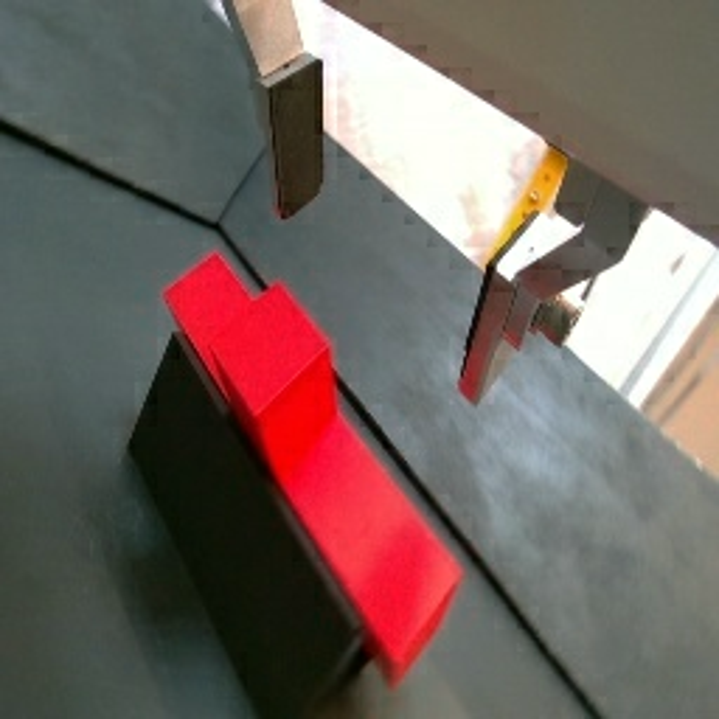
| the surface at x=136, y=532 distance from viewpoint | 17.3 centimetres. |
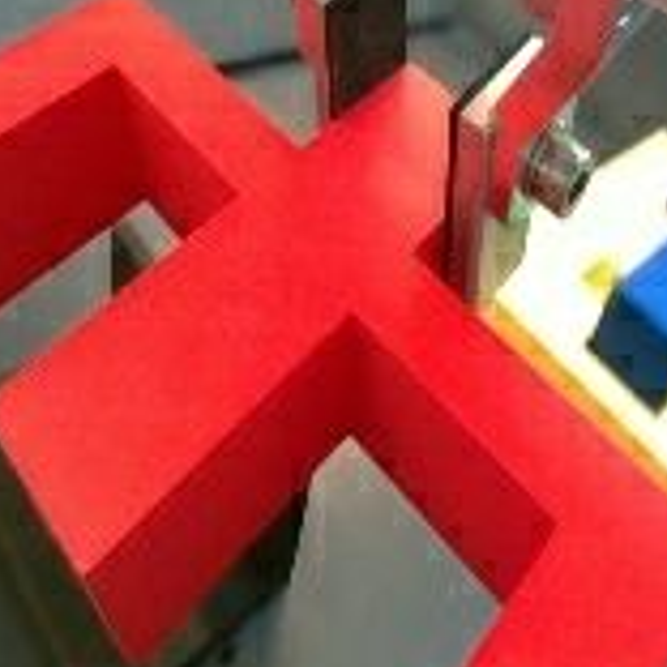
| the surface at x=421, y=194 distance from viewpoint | 13.0 centimetres. |
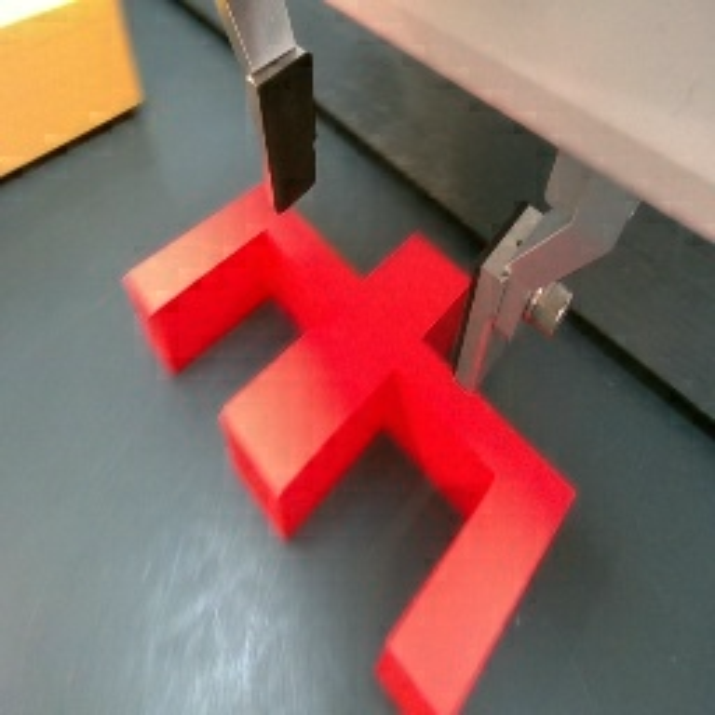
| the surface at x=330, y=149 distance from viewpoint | 26.2 centimetres. |
